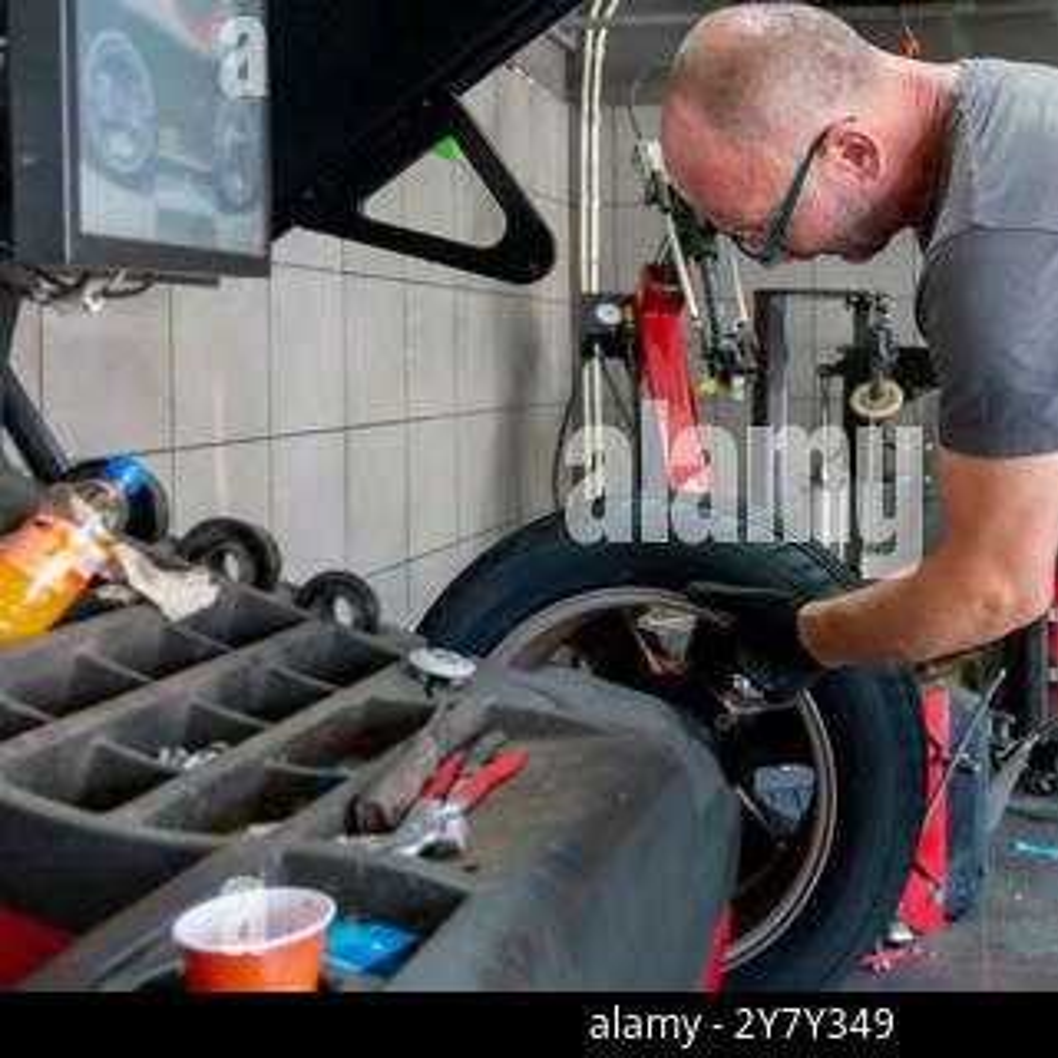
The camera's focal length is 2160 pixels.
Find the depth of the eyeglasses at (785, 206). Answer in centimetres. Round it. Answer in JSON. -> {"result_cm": 217}
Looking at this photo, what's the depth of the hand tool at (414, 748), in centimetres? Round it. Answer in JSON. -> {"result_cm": 193}
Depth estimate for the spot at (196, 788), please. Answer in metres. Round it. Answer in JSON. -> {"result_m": 1.82}
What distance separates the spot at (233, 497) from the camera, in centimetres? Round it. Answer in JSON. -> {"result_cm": 338}
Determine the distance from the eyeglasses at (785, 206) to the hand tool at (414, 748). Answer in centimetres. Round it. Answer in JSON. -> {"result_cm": 66}
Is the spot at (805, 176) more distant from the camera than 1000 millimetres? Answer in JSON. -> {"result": true}
